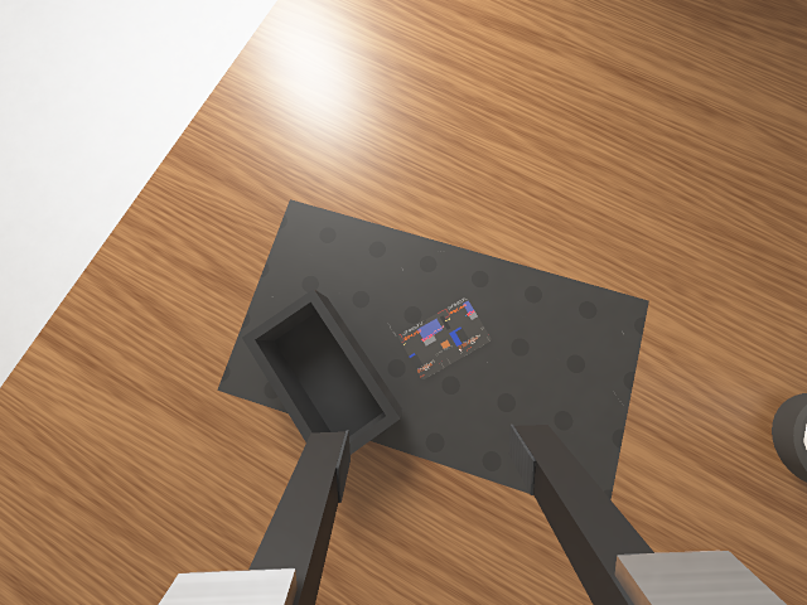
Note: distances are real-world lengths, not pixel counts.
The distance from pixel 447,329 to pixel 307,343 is 14.9 cm.
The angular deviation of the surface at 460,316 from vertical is 90°.
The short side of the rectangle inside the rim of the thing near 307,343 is 6.2 cm.
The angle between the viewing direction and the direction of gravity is 9°.
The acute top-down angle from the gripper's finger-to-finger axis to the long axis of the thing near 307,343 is 57°.
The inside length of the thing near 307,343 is 12.6 cm.
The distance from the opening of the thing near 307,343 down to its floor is 4.1 cm.
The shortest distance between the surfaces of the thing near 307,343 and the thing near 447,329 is 3.4 cm.
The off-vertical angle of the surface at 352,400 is 90°.
